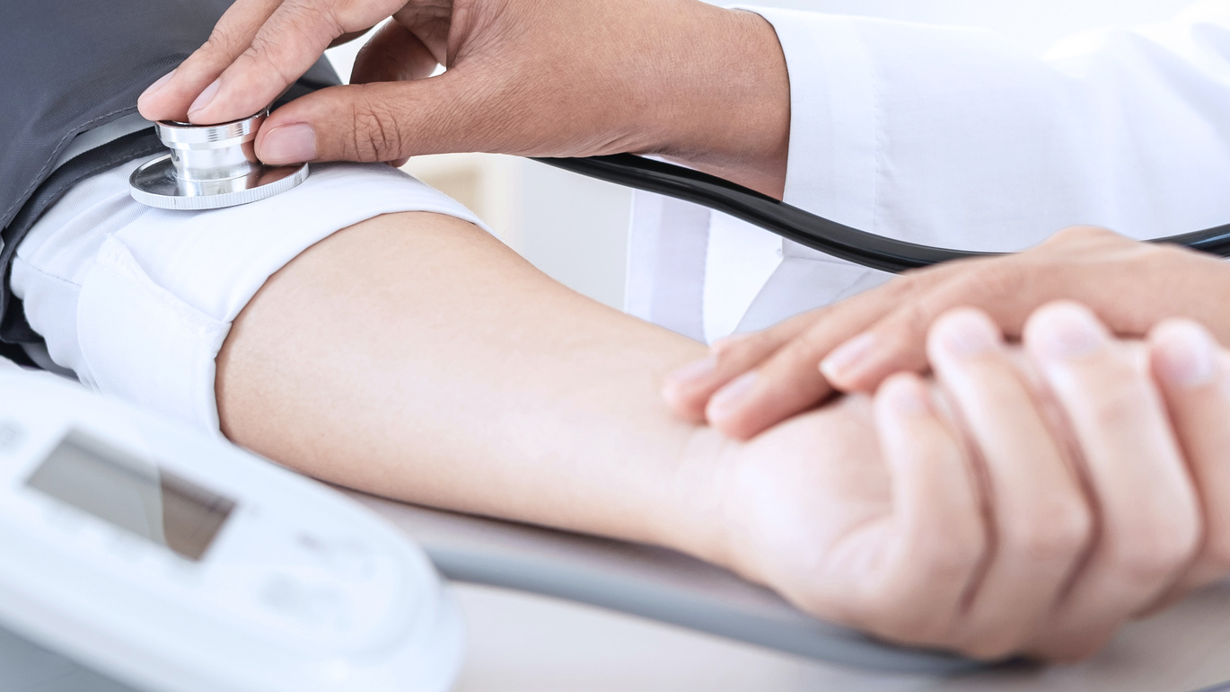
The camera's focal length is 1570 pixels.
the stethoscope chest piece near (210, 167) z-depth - 15.5 inches
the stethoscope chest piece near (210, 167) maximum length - 1.8 inches
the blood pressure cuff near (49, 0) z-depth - 16.9 inches
